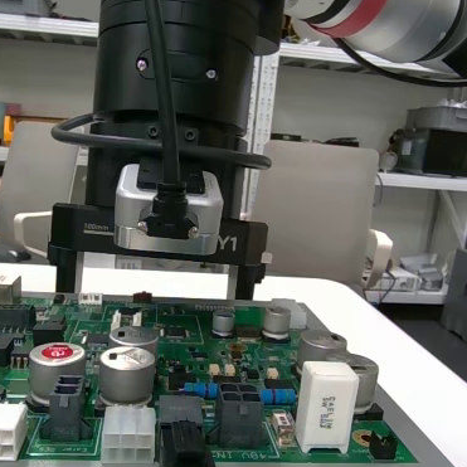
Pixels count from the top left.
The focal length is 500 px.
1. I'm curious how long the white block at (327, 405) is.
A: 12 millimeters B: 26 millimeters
B
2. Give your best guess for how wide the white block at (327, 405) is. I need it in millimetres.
17 millimeters
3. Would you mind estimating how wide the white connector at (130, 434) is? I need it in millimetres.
14 millimeters
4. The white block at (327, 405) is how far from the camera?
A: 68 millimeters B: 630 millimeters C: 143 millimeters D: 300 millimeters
C
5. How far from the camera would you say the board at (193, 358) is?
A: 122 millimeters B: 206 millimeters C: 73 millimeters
B
